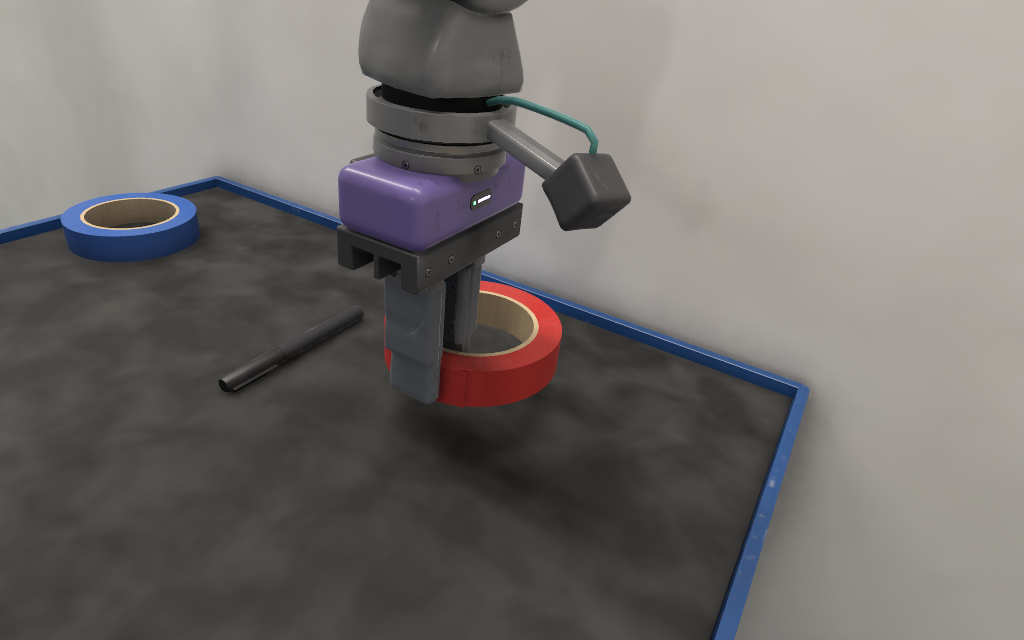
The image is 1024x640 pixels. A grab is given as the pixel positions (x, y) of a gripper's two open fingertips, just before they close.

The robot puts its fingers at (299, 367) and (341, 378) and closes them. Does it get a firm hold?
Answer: No

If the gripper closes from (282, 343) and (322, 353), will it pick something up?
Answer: Yes

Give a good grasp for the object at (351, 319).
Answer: [[278, 335], [323, 363]]

